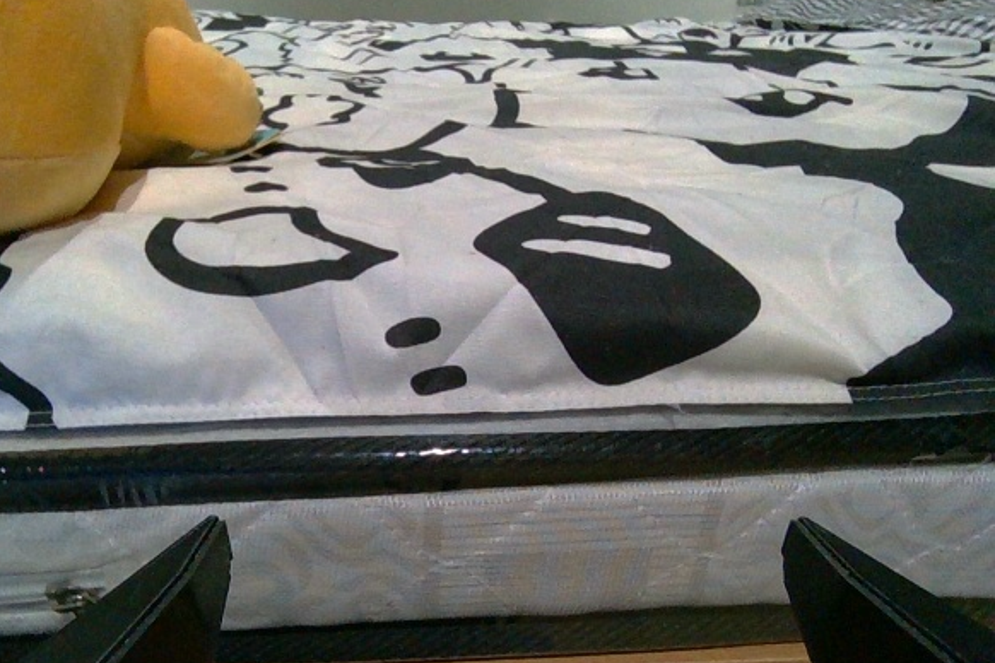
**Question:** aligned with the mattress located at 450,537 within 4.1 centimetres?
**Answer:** Nope.

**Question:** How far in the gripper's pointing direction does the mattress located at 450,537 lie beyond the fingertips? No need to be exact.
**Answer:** Approx. 8 centimetres.

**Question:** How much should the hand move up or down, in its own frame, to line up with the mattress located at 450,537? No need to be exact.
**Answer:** 7 centimetres down.

